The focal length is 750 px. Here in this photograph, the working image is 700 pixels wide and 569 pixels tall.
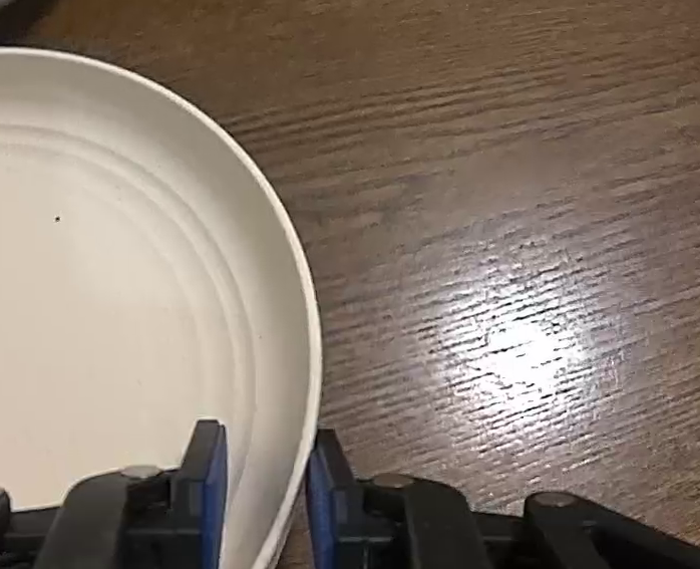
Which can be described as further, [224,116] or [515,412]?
[224,116]

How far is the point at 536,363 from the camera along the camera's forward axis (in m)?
0.218

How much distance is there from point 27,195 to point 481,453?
0.147 meters

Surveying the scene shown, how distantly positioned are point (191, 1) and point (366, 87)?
81mm

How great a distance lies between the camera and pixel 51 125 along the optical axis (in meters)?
0.194

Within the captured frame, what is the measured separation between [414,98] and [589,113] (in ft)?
0.216

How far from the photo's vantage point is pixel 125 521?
8.6 cm

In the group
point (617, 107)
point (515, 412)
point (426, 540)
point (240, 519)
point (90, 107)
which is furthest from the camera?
point (617, 107)

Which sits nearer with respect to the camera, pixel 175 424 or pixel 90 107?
pixel 175 424

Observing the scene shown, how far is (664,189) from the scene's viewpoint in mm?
249

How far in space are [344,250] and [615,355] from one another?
0.091 m

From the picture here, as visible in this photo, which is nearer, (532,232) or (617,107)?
(532,232)

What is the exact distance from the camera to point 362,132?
251 millimetres

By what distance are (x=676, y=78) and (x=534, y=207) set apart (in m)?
0.097

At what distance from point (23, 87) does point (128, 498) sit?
0.142 metres

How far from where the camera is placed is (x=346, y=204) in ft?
0.781

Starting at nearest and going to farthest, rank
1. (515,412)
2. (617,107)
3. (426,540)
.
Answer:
1. (426,540)
2. (515,412)
3. (617,107)

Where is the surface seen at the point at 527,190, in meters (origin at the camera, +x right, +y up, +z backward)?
(0.060, 0.031, -0.245)

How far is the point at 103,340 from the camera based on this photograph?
0.596ft

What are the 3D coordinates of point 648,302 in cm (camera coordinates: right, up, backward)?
(9.7, -0.6, -23.0)

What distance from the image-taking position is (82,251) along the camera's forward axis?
0.189m

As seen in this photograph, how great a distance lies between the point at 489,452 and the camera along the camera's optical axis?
0.677 ft

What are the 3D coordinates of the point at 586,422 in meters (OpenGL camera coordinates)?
(0.070, -0.041, -0.211)
